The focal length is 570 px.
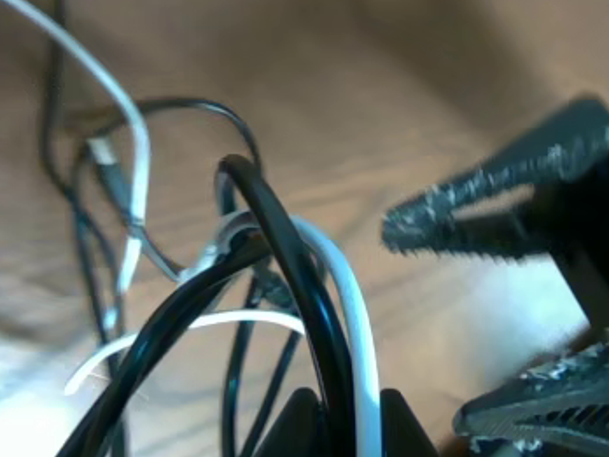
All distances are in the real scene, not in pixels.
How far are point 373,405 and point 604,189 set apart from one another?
0.14 m

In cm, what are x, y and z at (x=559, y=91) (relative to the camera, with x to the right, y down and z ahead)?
(23.7, -12.7, 50.8)

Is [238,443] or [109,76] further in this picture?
[238,443]

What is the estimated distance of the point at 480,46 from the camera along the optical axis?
17.46 inches

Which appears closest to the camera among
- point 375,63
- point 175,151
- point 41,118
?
point 41,118

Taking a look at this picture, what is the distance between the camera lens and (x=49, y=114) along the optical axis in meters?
0.27

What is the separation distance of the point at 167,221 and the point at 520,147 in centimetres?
18.8

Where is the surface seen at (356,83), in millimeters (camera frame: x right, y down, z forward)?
(35, -95, 370)

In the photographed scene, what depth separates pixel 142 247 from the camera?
0.29m

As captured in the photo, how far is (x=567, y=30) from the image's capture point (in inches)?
20.48

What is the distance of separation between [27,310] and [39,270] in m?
0.02

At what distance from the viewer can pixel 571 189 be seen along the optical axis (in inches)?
7.37

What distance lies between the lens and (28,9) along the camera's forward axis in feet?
0.86

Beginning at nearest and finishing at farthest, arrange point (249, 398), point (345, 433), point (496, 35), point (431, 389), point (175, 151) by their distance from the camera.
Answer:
point (345, 433)
point (175, 151)
point (249, 398)
point (431, 389)
point (496, 35)

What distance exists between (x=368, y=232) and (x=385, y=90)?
0.10 m

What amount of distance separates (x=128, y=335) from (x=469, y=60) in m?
0.32

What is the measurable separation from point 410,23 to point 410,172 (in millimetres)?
107

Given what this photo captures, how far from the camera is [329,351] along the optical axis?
0.08 meters

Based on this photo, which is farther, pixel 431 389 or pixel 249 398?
pixel 431 389

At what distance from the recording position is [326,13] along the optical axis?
0.36 metres

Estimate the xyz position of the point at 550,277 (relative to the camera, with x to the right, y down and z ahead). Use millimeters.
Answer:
(221, 44, 495)

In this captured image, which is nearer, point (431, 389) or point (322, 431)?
point (322, 431)

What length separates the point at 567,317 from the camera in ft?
1.67
